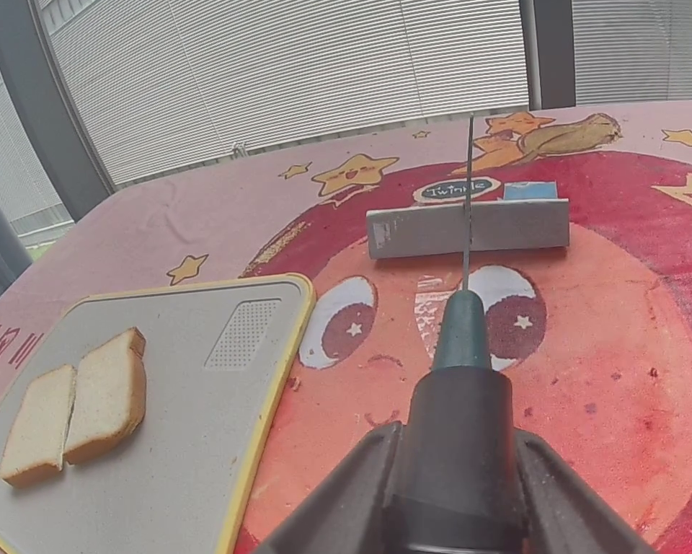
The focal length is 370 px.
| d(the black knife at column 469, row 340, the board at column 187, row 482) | 0.14 m. |
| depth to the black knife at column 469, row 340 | 0.08 m. |
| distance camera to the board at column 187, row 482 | 0.15 m. |
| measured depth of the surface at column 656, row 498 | 0.08 m. |
